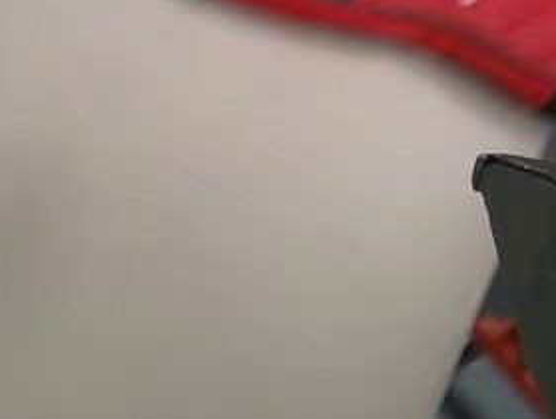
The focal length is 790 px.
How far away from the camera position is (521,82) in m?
0.325

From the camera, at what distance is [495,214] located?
109mm

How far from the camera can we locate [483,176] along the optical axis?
0.112 metres

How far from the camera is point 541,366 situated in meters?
0.095
